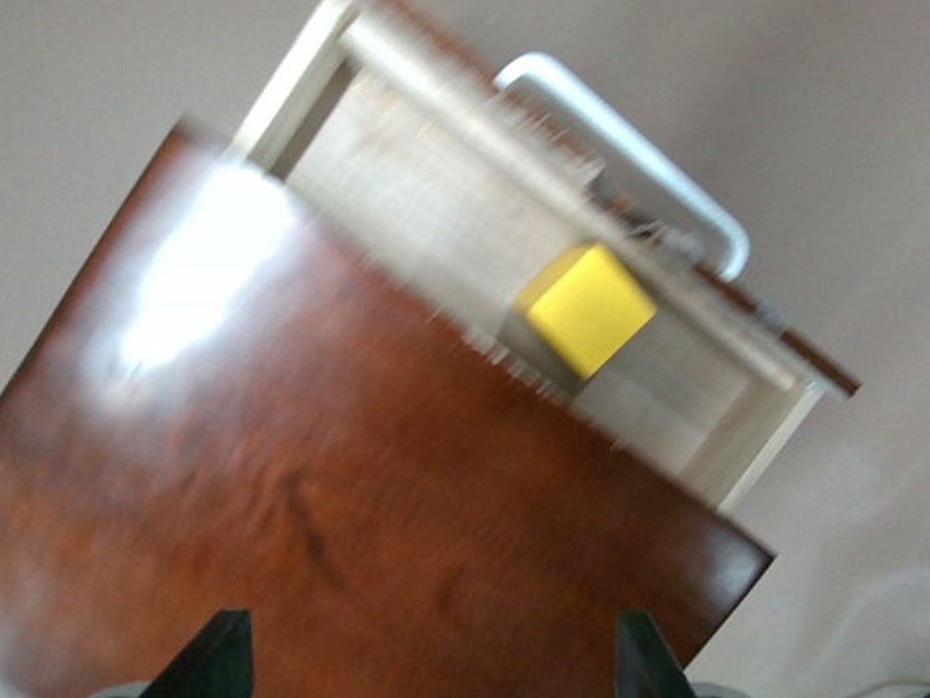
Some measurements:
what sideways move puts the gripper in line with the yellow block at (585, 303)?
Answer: About 7 centimetres right, I think.
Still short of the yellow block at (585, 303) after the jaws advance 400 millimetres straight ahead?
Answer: Nope
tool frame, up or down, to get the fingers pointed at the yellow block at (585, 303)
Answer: Shift up.
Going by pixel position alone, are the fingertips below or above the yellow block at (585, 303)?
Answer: The fingertips appear below the yellow block at (585, 303) in the image.
